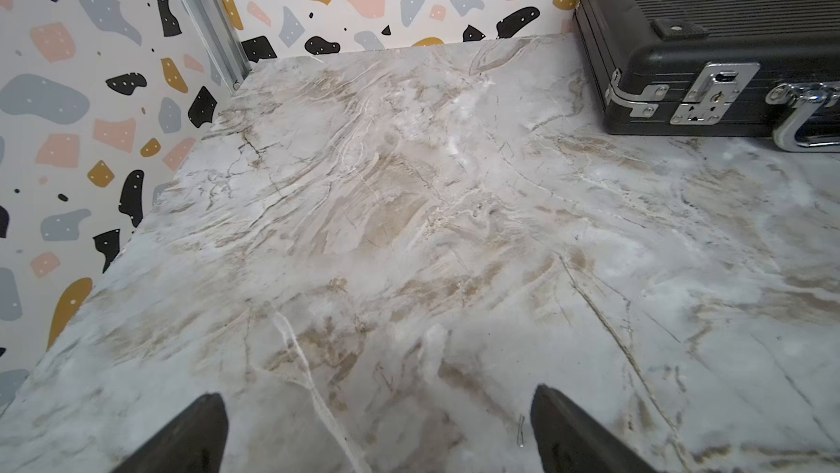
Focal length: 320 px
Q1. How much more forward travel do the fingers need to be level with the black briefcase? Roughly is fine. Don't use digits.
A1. one hundred eighty-two millimetres

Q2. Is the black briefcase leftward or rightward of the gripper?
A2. right

